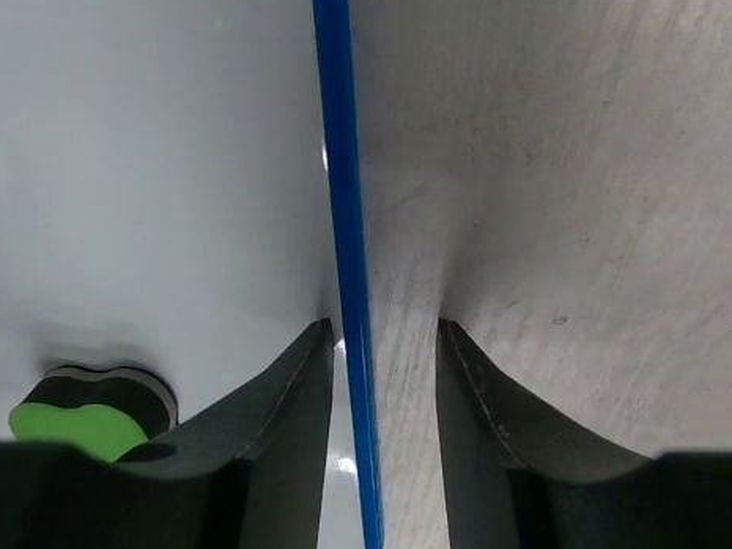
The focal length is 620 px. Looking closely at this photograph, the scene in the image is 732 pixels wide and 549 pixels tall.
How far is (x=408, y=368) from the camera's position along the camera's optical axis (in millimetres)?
160

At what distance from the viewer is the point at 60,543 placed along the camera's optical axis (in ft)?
0.112

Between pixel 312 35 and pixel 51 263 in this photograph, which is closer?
pixel 312 35

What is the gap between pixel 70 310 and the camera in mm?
169

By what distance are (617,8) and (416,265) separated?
6.6cm

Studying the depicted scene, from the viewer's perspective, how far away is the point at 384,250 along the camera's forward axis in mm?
141

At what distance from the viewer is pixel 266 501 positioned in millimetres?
70

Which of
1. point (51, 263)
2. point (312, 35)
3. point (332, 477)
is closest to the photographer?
point (312, 35)

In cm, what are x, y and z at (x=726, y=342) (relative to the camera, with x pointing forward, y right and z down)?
(13.9, 8.3, 1.6)

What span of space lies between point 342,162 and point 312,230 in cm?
1.9

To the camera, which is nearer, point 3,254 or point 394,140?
point 394,140

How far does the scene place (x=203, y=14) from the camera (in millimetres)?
119

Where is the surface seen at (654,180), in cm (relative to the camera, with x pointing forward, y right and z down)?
(12.1, 5.8, -1.9)

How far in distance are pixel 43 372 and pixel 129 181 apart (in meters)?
0.077

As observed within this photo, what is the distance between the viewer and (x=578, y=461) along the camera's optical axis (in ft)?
0.226

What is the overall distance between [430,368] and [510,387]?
0.195 ft

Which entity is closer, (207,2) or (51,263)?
(207,2)

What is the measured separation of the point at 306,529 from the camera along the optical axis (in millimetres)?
103

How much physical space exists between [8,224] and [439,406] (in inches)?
4.55

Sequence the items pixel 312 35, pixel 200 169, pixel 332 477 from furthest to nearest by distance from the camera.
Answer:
1. pixel 332 477
2. pixel 200 169
3. pixel 312 35

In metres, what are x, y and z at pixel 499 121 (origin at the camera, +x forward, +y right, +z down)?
(0.120, 0.027, -0.030)

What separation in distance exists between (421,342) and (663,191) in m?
0.066

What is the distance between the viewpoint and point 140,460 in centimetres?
7.0
